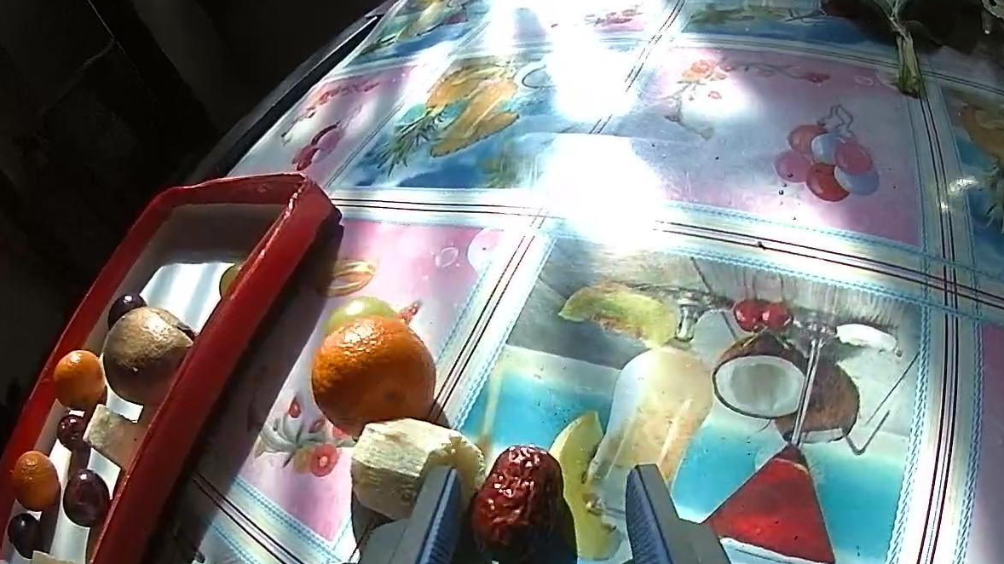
Which side of the image should the kiwi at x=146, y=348 move toward to become horizontally centred? Return JSON.
Answer: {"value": "right"}
To get to the dark red date in this view, which way must the kiwi slide, left or right? Return JSON.
Answer: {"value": "right"}
To end up at the dark red date, does the kiwi have to move farther from the camera or closer to it? Return JSON.
Answer: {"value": "closer"}
Is the dark red date narrow enough to fit between the fingers when they open to 2 inches? Return JSON.
Answer: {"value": true}
The kiwi doesn't move. Which direction in the frame, up or down, does the dark red date have to travel to reach it? Return JSON.
Answer: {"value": "up"}
